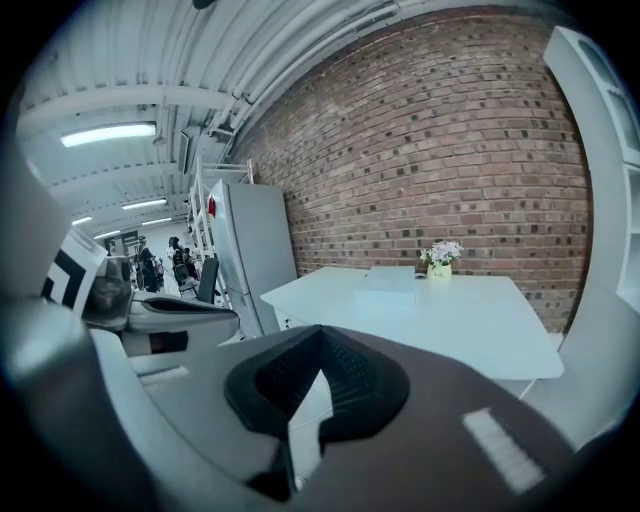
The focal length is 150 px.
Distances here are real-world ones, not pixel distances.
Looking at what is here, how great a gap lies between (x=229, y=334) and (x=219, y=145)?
2668mm

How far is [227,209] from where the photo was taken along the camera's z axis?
2.975 feet

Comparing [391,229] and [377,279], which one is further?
[391,229]

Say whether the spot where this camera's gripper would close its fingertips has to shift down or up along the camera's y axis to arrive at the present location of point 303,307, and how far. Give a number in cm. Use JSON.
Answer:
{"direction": "down", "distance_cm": 18.8}

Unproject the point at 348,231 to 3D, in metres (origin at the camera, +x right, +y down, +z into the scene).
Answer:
(0.182, -0.148, 1.024)

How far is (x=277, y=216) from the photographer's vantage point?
4.042 ft

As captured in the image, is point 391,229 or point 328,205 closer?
point 391,229

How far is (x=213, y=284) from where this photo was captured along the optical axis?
3.095 feet

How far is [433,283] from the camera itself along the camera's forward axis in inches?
24.16

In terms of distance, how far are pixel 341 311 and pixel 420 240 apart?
0.577 metres

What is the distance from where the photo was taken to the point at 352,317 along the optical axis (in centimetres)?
51.8

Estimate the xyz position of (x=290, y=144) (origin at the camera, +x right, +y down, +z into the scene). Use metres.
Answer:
(-0.281, -0.969, 1.166)

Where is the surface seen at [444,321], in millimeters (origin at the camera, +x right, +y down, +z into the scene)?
(387, 217, 377)

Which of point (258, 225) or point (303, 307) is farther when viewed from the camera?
point (258, 225)

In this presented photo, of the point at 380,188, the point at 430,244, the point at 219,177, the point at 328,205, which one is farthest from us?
the point at 219,177

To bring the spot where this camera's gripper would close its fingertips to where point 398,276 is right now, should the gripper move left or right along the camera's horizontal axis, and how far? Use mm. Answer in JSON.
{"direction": "right", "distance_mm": 354}

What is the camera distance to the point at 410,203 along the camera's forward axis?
0.731 meters

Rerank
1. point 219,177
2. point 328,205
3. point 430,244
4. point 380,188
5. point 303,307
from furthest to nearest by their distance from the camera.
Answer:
point 219,177
point 328,205
point 380,188
point 430,244
point 303,307

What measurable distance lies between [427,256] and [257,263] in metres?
1.094

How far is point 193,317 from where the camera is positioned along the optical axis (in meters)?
0.101

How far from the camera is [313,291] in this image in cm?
79.6

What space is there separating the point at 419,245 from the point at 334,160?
779 millimetres

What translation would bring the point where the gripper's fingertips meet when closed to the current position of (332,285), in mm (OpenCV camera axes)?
(66, 130, 732)

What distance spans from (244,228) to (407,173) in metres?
1.093

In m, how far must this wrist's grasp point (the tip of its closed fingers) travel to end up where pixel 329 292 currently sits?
0.672

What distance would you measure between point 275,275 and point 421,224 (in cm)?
110.1

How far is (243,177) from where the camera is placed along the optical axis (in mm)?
1611
